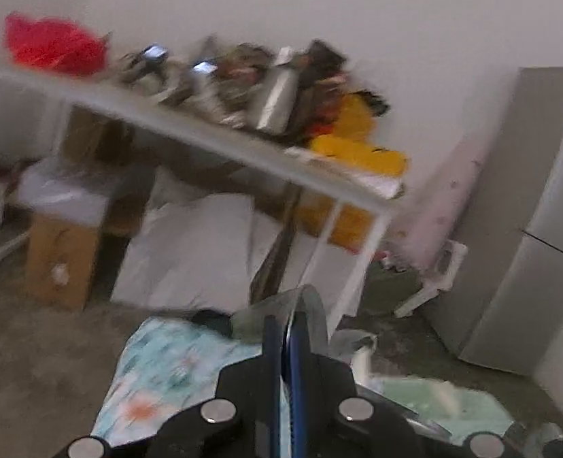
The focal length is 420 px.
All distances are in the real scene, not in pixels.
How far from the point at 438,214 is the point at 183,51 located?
5.277 feet

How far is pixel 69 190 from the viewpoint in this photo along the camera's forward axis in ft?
3.574

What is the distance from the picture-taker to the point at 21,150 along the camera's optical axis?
73.14 inches

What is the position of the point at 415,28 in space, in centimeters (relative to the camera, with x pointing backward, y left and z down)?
(-199.8, -72.3, -107.8)

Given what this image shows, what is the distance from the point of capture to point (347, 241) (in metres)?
1.987

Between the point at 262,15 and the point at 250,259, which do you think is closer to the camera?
the point at 250,259

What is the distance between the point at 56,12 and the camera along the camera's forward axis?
5.736 ft

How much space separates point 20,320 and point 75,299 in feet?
0.664

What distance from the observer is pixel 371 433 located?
70 millimetres

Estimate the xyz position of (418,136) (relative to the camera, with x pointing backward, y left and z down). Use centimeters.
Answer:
(-217.6, -75.2, -50.6)

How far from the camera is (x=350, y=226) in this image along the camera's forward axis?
6.767 ft

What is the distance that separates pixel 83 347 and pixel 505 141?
220.2cm

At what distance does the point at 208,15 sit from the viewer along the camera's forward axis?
6.464 feet

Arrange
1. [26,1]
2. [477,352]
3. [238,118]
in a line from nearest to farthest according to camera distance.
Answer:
[238,118] < [26,1] < [477,352]

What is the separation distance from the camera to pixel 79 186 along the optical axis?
114.0 cm

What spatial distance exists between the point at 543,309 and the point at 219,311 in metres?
1.643

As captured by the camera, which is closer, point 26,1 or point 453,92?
point 26,1

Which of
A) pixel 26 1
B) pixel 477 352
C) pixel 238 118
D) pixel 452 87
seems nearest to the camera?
pixel 238 118

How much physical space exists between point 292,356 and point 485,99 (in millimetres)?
2447

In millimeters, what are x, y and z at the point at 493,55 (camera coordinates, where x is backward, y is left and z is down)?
(-2033, -1216, -992)

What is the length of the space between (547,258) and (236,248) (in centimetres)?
149.5

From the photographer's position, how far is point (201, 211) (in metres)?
1.468

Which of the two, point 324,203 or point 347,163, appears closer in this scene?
point 347,163
